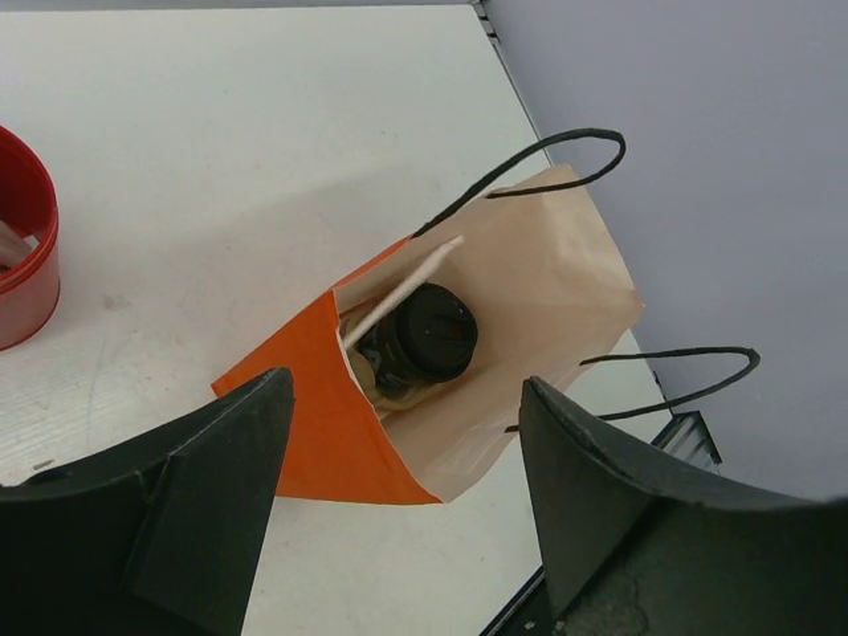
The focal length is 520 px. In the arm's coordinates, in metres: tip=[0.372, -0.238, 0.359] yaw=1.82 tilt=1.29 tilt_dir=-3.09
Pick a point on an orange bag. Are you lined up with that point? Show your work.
Orange bag: pixel (539, 274)
Going straight down, the gripper lands at: (184, 462)
Gap right in the picture ≈ 0.200 m
Gap up in the picture ≈ 0.139 m
Picture right, in the arm's axes = (cos(yaw), sin(yaw)) = (cos(1.82), sin(1.82)) = (-0.247, 0.969)
Picture up, in the arm's axes = (-sin(yaw), cos(yaw)) = (-0.969, -0.247)
Move = gap right · picture right + gap up · picture up = 0.200 · (-0.247, 0.969) + 0.139 · (-0.969, -0.247) = (-0.184, 0.159) m
Target = tip + move = (0.372, -0.238) + (-0.184, 0.159) = (0.188, -0.079) m
Length of the move = √((-0.184)² + 0.159²) = 0.243 m
Lined up (within 0.02 m)? 0.243 ≥ 0.02, so no
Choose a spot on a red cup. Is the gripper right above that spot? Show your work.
Red cup: pixel (28, 195)
Going straight down, the gripper lands at: (184, 462)
Gap right in the picture ≈ -0.132 m
Gap up in the picture ≈ 0.147 m
Picture right, in the arm's axes = (cos(yaw), sin(yaw)) = (cos(1.82), sin(1.82)) = (-0.247, 0.969)
Picture up, in the arm's axes = (-sin(yaw), cos(yaw)) = (-0.969, -0.247)
Move = gap right · picture right + gap up · picture up = -0.132 · (-0.247, 0.969) + 0.147 · (-0.969, -0.247) = (-0.110, -0.164) m
Target = tip + move = (0.372, -0.238) + (-0.110, -0.164) = (0.262, -0.402) m
Length of the move = √((-0.110)² + (-0.164)²) = 0.197 m
Lined up (within 0.02 m)? 0.197 ≥ 0.02, so no
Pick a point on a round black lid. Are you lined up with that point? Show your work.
Round black lid: pixel (433, 323)
Going straight down, the gripper lands at: (184, 462)
Gap right in the picture ≈ 0.163 m
Gap up in the picture ≈ 0.117 m
Picture right, in the arm's axes = (cos(yaw), sin(yaw)) = (cos(1.82), sin(1.82)) = (-0.247, 0.969)
Picture up, in the arm's axes = (-sin(yaw), cos(yaw)) = (-0.969, -0.247)
Move = gap right · picture right + gap up · picture up = 0.163 · (-0.247, 0.969) + 0.117 · (-0.969, -0.247) = (-0.154, 0.129) m
Target = tip + move = (0.372, -0.238) + (-0.154, 0.129) = (0.218, -0.109) m
Length of the move = √((-0.154)² + 0.129²) = 0.201 m
Lined up (within 0.02 m)? 0.201 ≥ 0.02, so no
